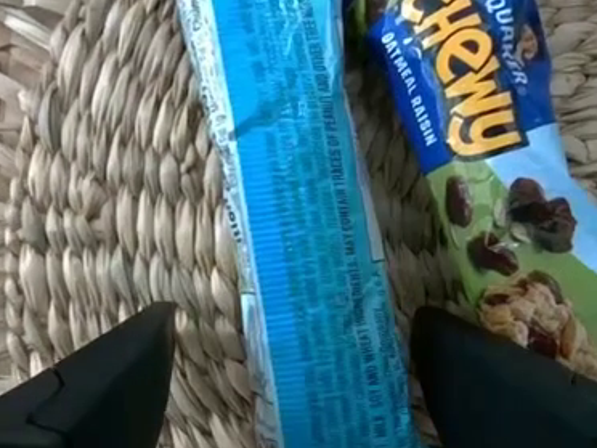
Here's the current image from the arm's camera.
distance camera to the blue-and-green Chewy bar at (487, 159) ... 9 centimetres
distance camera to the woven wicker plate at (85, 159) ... 12 centimetres
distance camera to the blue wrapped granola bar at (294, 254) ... 10 centimetres
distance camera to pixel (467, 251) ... 10 centimetres
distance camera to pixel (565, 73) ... 12 centimetres
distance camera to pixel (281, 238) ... 10 centimetres
